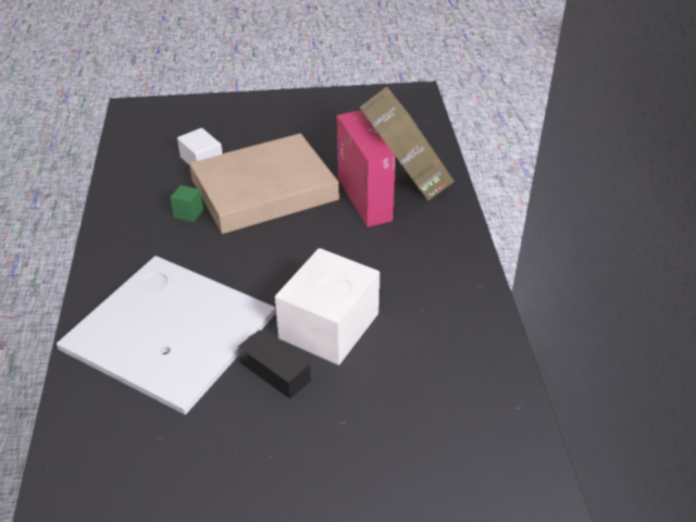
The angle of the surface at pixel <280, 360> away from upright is 90 deg.
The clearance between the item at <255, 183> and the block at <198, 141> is 0.011 m.
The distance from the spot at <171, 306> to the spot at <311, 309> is 0.194 m.
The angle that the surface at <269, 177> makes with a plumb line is 90 deg.
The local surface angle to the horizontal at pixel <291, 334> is 90 deg.
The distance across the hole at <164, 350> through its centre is 0.013 m.
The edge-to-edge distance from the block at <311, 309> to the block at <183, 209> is 0.223 m.
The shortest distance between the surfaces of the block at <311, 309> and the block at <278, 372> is 0.022 m.
